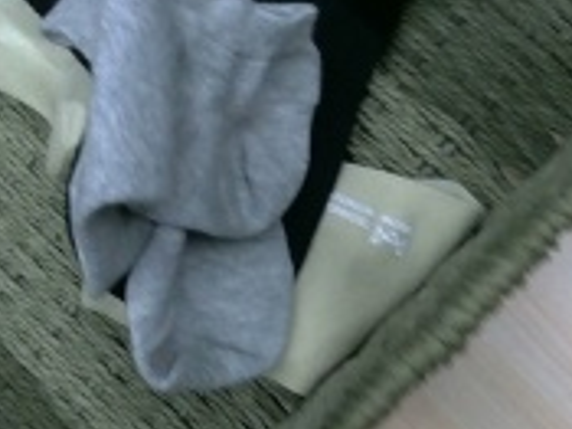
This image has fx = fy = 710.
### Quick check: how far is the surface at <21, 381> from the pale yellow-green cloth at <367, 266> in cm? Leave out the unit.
13.0

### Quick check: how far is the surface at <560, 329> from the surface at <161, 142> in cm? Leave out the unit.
15.6

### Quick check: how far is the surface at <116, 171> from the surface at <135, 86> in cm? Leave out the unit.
2.2

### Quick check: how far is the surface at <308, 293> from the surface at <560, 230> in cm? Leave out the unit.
10.5

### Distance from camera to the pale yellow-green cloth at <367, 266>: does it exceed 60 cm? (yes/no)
no

